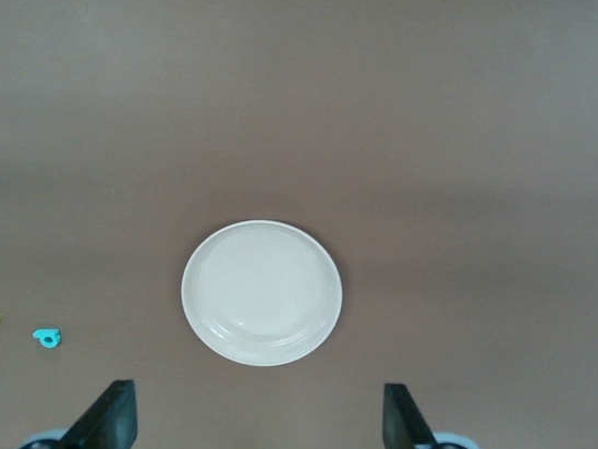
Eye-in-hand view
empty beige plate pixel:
column 263, row 292
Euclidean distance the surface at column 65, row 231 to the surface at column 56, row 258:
0.042 m
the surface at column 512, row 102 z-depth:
0.475 m
